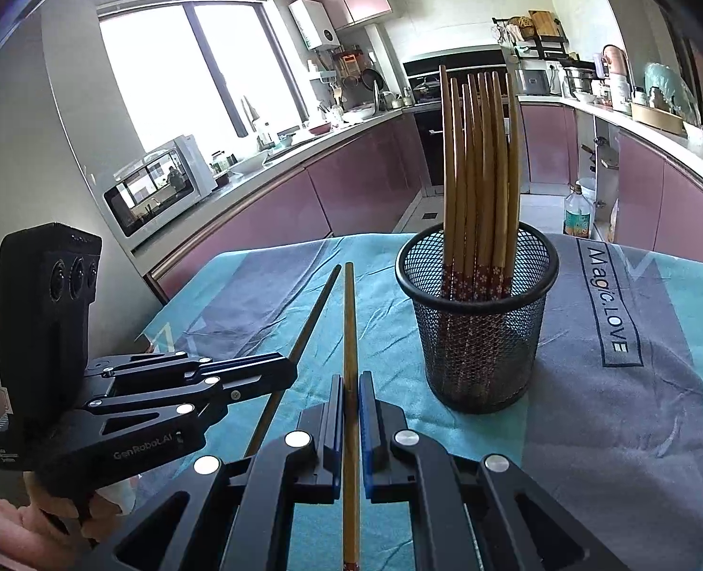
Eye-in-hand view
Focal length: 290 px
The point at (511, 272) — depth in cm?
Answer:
15.1
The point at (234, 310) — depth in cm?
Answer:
36.6
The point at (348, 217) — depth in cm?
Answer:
136.7
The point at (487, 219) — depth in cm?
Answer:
15.6
